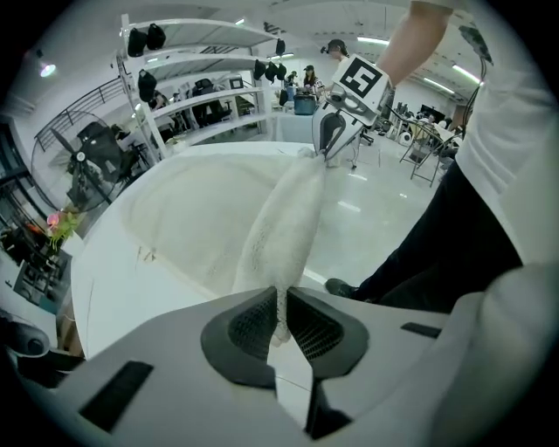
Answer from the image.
The z-distance from the camera to the spot at (270,138) is 221 cm.
Depth-wise, of the spot at (293,141) and the spot at (362,220), the nearer is the spot at (362,220).
Comparing the spot at (340,198) and the spot at (211,234), the smaller distance from the camera belongs to the spot at (211,234).
The spot at (227,199) sits 21 cm from the camera.
The distance from the camera to the spot at (305,303) comes out to 8 cm.
The spot at (227,199) lies at a distance from the spot at (305,303) of about 19 cm.
A straight line from the spot at (340,198) to the spot at (270,138) would be 178 cm long.
